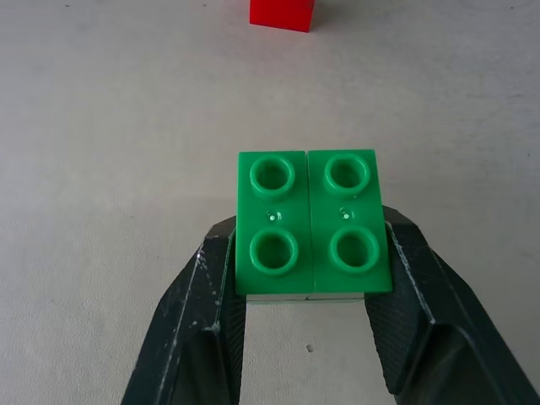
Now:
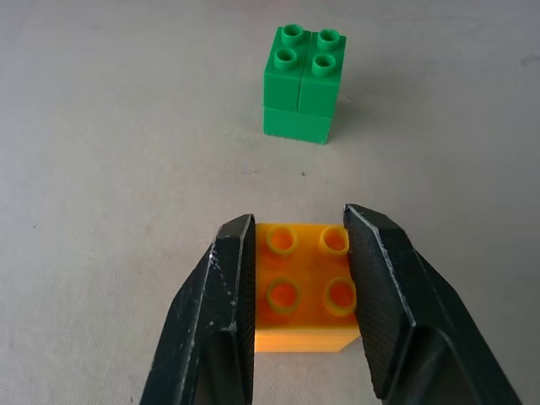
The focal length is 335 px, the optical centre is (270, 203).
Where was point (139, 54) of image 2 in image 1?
[99, 129]
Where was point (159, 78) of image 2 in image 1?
[122, 172]
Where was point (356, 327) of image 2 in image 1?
on the gripper
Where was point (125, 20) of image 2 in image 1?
[87, 71]
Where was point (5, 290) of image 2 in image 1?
out of view
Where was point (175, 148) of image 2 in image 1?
[128, 303]
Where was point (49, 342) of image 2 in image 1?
out of view
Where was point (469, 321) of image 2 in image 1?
on the gripper
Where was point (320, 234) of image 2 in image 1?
moved
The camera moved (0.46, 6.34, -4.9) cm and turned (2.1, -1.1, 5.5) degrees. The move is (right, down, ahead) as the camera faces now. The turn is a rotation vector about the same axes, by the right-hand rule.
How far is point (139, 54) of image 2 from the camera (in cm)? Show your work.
Same point in image 1: (99, 129)
Lens distortion: small
With the camera's turn undone = (99, 129) rotated by (-2.1, 1.1, -5.5) degrees = (102, 159)
Disparity in y = 159 - 54 = 105 px
Pixels from centre = 159 - 203 = -44 px
Depth = (focal length * move down - pixels from centre * move ahead) / disparity = (335 * 6.34 - (-44) * (-4.9)) / 105 = (2123.9 - 215.6) / 105 = 1908.3 / 105 = 18.2 cm
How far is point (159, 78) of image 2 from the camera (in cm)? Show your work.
Same point in image 1: (122, 172)
Lens distortion: small
With the camera's turn undone = (122, 172) rotated by (-2.1, 1.1, -5.5) degrees = (128, 198)
Disparity in y = 198 - 78 = 120 px
Pixels from centre = 198 - 203 = -5 px
Depth = (focal length * move down - pixels from centre * move ahead) / disparity = (335 * 6.34 - (-5) * (-4.9)) / 120 = (2123.9 - 24.5) / 120 = 2099.4 / 120 = 17.5 cm
